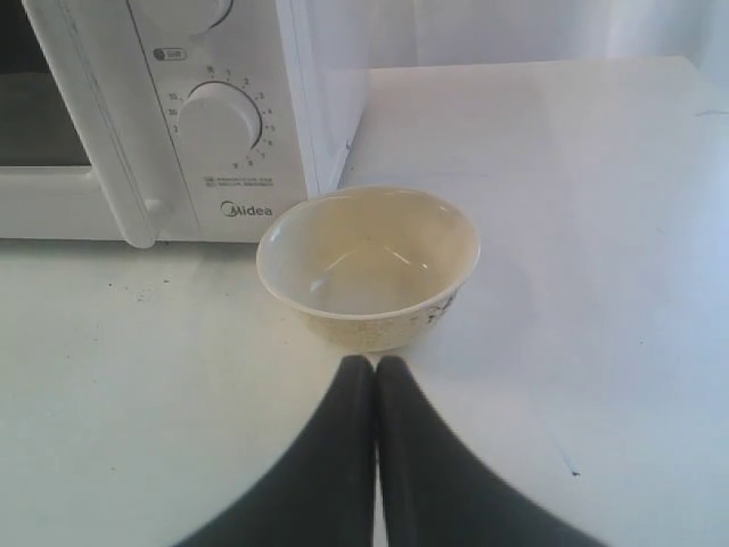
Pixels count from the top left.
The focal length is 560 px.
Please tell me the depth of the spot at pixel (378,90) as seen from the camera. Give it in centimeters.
The spot at pixel (378,90) lies at roughly 65 cm from the camera.

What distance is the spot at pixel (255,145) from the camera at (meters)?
In camera coordinates, the spot at pixel (255,145) has a depth of 0.34 m.

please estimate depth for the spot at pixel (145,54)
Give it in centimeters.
The spot at pixel (145,54) has a depth from the camera of 31 cm.

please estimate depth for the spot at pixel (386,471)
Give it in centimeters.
Looking through the camera, the spot at pixel (386,471) is about 9 cm away.

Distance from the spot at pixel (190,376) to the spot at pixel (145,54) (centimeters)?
The direct distance between the spot at pixel (145,54) and the spot at pixel (190,376) works out to 18 cm.

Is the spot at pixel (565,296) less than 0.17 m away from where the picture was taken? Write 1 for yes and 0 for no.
0

